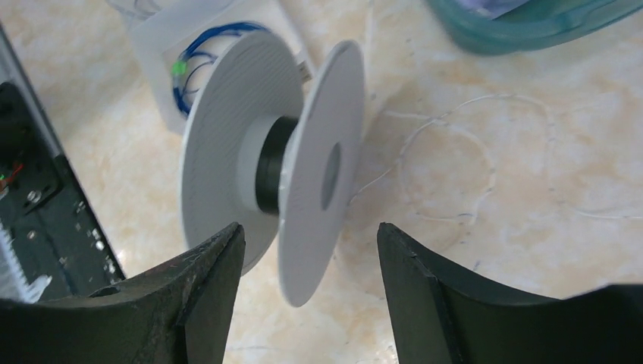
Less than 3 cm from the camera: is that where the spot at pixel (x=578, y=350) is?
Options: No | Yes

No

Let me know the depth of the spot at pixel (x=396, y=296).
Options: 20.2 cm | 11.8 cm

11.8 cm

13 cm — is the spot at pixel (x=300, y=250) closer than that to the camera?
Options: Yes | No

No

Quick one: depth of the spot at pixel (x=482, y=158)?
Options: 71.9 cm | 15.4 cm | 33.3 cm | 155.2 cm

33.3 cm

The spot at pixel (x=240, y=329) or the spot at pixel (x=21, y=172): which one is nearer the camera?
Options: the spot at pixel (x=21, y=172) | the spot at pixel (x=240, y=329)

the spot at pixel (x=240, y=329)

